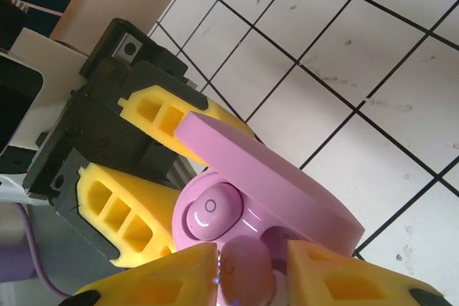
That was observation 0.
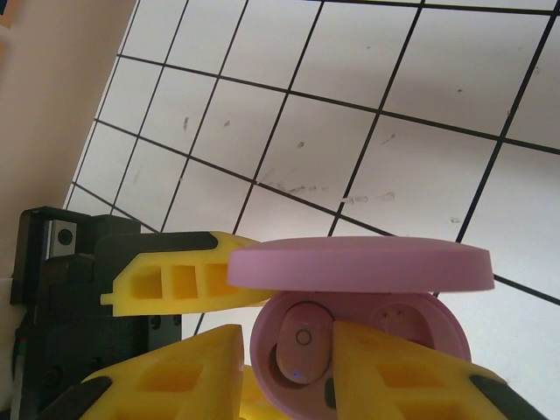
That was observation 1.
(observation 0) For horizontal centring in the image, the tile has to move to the left.
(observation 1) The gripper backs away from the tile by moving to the left.
